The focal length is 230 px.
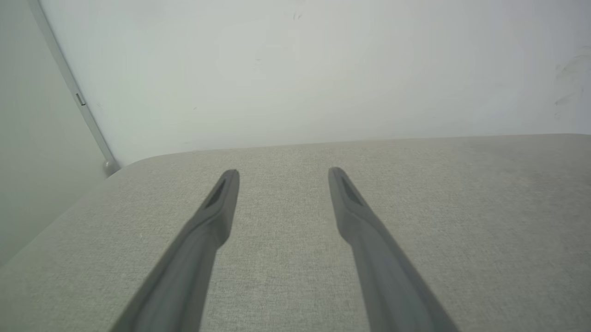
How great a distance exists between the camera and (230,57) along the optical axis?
23.56 inches

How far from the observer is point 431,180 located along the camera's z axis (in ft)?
1.09

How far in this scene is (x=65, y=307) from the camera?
8.02 inches

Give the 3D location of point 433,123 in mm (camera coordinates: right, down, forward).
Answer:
(407, -104, 660)

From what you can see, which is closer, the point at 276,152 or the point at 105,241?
the point at 105,241

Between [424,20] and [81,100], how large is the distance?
0.99m

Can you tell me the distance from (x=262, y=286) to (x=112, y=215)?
0.864 ft

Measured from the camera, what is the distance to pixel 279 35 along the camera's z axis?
56.9 cm

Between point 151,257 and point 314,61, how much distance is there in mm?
549

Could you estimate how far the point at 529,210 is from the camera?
26.3cm

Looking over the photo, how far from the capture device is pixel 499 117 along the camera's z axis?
0.64m

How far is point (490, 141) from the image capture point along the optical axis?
0.44 meters

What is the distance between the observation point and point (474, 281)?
201 mm

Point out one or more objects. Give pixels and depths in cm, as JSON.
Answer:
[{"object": "metal rail", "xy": [87, 120], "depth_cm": 68.1}]

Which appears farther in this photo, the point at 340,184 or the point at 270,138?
the point at 270,138

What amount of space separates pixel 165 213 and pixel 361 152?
33.9 centimetres

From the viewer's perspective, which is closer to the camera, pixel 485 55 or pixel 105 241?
pixel 105 241

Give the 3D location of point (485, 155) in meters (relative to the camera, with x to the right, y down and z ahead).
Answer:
(0.335, -0.007, 0.389)
